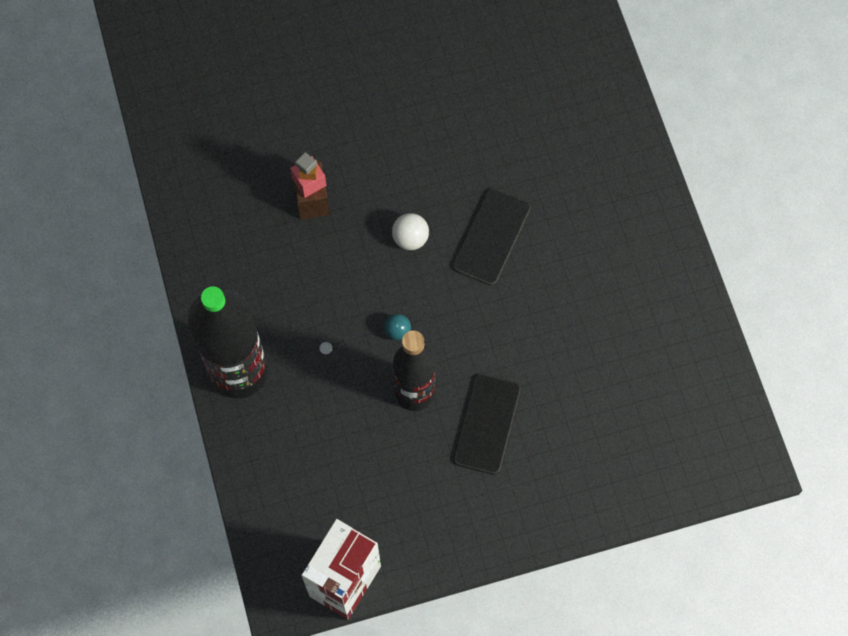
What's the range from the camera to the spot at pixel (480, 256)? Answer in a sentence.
It's about 2.52 m away.

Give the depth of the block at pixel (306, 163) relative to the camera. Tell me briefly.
Somewhere near 2.43 m.

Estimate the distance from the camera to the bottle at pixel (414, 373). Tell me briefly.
Depth: 2.30 m.

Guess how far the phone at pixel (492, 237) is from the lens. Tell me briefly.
Approximately 2.53 m.

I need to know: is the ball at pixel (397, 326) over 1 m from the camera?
yes

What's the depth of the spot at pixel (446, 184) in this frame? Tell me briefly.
2.57 m or so.

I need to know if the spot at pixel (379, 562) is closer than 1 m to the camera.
no

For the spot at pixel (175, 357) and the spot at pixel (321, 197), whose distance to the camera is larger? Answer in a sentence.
The spot at pixel (175, 357) is deeper.

